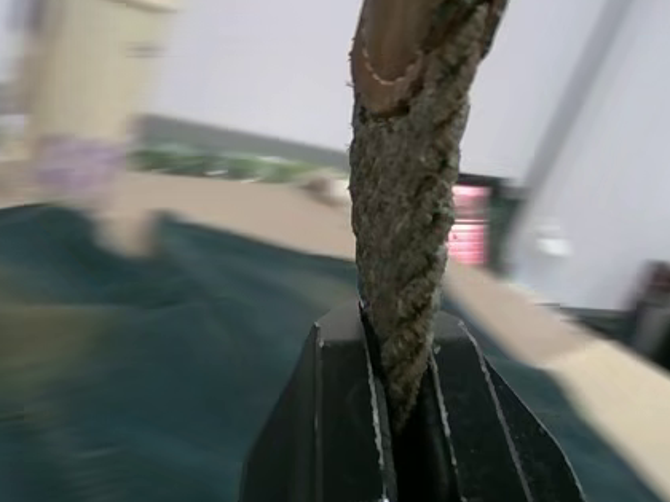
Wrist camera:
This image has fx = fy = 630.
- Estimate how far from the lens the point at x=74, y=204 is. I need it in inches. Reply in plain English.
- The z-distance from the camera to the point at x=74, y=204 is 16.8 in.
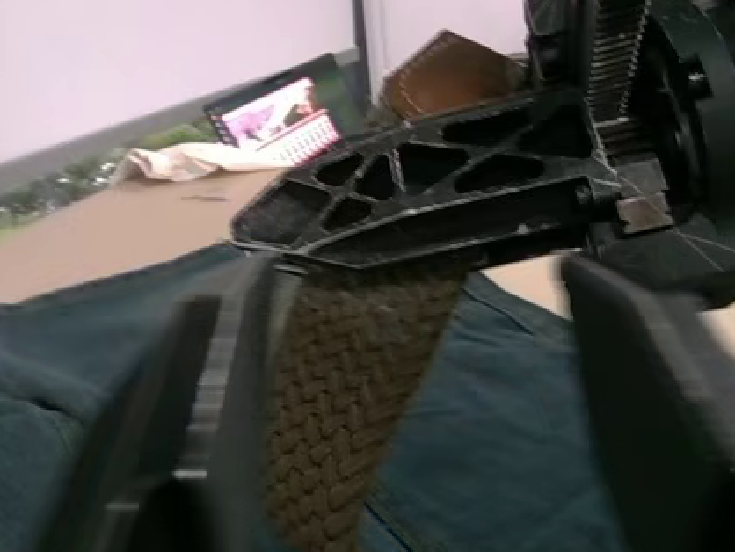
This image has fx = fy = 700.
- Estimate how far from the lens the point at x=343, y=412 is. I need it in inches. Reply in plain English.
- The z-distance from the camera to the point at x=343, y=412 is 5.2 in.
